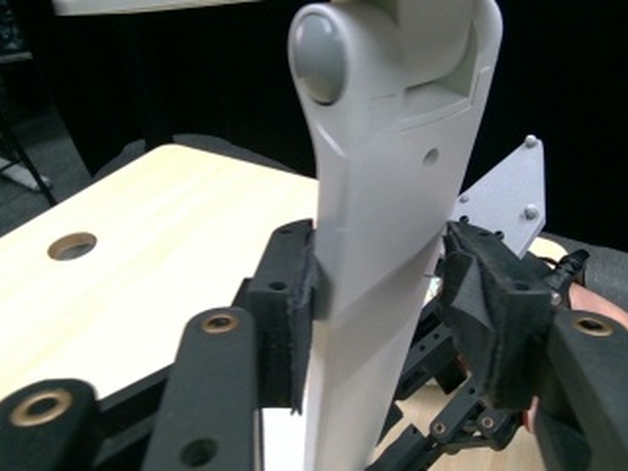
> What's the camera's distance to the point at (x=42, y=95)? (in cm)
221.7
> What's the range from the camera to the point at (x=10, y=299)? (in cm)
43.2
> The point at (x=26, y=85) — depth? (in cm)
213.9
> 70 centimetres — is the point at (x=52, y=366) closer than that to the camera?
Yes
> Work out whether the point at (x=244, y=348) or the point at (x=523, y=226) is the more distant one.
point at (x=523, y=226)
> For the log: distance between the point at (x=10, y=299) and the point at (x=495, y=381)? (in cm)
48.4
